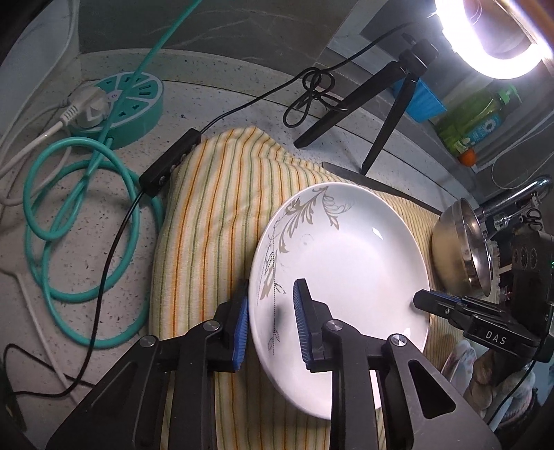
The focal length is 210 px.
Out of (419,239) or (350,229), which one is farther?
(419,239)

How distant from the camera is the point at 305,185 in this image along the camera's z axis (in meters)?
0.187

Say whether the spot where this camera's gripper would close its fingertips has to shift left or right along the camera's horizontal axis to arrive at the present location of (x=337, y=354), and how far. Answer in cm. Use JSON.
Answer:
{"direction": "right", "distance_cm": 2.2}

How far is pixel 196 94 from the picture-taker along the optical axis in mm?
224

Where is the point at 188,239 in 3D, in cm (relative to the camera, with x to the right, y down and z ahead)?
(-5.2, 0.6, 12.4)

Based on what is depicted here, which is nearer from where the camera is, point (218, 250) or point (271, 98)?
point (218, 250)

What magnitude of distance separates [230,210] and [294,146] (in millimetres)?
146

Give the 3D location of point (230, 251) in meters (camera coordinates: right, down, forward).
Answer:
(-0.028, 0.014, 0.136)

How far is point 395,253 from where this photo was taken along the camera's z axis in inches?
7.03

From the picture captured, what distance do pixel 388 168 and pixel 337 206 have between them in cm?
24.2

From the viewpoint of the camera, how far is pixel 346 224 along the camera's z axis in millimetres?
173

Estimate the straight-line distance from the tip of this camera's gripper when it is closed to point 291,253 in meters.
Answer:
0.027

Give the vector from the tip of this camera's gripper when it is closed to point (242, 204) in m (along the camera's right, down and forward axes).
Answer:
(-0.022, -0.053, 0.021)

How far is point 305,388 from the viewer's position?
101mm

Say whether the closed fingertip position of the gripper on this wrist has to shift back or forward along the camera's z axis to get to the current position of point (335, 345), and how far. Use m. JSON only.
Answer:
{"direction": "back", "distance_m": 0.065}

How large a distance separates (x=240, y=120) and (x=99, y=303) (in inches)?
9.32

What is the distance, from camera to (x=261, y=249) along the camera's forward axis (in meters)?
0.114

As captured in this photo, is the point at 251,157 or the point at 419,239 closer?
the point at 251,157

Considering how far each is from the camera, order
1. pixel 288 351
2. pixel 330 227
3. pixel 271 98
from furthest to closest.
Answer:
1. pixel 271 98
2. pixel 330 227
3. pixel 288 351

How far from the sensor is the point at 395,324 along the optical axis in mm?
157

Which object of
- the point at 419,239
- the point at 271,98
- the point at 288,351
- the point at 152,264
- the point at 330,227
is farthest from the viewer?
the point at 271,98

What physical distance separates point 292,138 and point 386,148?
0.706ft

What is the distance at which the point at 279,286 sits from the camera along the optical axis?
0.443 ft

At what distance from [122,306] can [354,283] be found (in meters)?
0.183

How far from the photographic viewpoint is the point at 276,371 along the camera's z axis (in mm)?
95

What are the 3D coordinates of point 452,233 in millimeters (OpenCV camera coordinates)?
(213, 4, 187)

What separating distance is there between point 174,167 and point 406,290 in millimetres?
233
